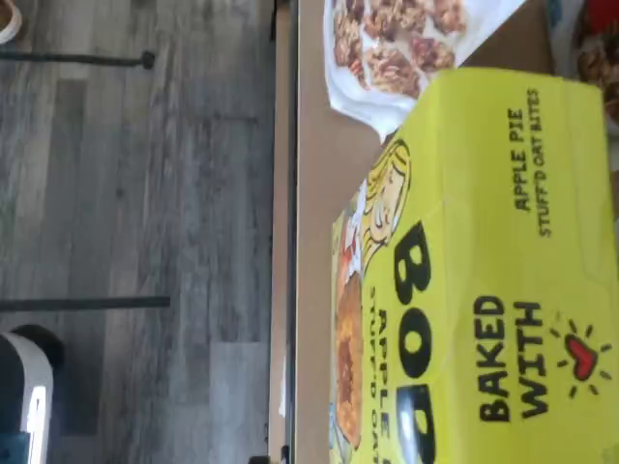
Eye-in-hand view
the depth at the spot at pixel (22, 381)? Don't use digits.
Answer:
Sixty-three centimetres
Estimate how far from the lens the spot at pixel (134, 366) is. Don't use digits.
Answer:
Ninety-six centimetres
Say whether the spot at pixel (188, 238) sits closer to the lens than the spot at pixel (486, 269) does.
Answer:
No
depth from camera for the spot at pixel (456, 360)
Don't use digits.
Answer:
Fourteen centimetres
